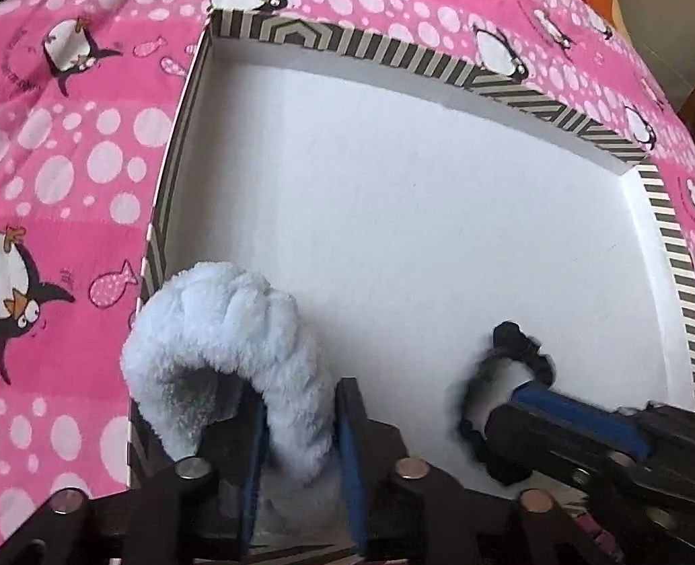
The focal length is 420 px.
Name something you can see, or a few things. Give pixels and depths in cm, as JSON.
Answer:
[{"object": "shallow white tray", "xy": [437, 229], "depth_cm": 19.6}, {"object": "fluffy pale-blue scrunchie", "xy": [229, 352], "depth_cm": 9.1}]

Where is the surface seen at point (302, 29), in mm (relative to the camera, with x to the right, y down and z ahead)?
(-19, -129, 183)

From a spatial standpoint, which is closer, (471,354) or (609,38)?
(471,354)

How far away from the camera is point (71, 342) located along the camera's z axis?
0.415 ft

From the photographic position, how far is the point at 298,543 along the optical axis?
108 mm

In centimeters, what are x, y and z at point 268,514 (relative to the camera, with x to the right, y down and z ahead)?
(-2.0, 6.4, 10.1)

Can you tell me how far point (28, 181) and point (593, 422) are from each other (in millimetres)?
240

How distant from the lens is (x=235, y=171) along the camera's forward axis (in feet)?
0.56

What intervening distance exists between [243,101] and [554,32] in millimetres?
325

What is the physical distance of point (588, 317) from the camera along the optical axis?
214mm

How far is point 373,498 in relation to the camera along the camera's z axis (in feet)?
0.24

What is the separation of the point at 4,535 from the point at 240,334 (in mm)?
127

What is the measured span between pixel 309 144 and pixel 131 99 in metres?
0.09

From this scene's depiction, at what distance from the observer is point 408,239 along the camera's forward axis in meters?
0.19

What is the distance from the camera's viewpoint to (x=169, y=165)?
12.8 cm

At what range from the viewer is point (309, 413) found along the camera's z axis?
3.84 inches

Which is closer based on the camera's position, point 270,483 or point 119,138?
point 270,483

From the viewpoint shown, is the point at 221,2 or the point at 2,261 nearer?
the point at 2,261
